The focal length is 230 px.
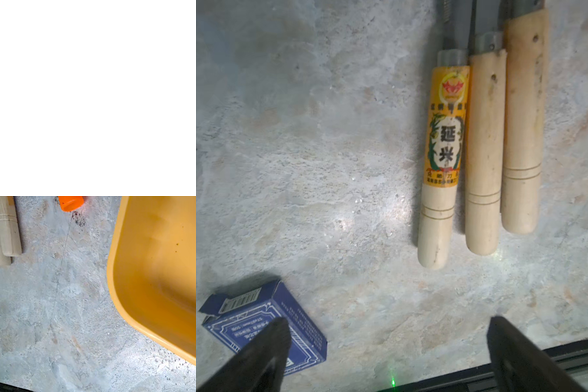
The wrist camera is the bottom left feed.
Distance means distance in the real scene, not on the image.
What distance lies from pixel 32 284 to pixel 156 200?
241 millimetres

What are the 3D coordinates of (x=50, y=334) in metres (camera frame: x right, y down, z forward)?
(-0.072, 0.063, 0.406)

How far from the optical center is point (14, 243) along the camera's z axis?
392 millimetres

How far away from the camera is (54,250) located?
378 millimetres

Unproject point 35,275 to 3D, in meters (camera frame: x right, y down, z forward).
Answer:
(-0.089, -0.023, 0.407)

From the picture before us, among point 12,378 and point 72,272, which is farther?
point 12,378

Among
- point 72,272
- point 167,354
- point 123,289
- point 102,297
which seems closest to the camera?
point 123,289

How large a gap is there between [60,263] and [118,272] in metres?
0.152

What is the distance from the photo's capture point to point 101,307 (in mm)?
341

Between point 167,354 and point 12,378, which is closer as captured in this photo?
point 167,354

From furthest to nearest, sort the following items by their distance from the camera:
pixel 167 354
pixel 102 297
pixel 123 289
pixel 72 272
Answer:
pixel 72 272 > pixel 102 297 > pixel 167 354 > pixel 123 289

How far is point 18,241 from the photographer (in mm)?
398

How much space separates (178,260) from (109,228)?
101 mm

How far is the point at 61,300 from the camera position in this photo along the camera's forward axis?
1.254ft

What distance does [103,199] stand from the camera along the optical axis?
31.9 centimetres

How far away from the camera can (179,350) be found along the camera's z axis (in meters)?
0.201

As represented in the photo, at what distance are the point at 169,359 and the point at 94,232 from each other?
18.4 cm

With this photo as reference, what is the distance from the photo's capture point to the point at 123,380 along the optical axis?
13.15 inches

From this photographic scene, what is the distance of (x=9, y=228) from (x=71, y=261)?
0.098 metres

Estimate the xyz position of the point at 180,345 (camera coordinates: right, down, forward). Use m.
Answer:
(0.077, 0.045, 0.205)

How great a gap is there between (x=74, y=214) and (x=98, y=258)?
0.204ft

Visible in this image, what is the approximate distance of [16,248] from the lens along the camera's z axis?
15.57 inches

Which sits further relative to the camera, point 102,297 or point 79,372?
point 79,372
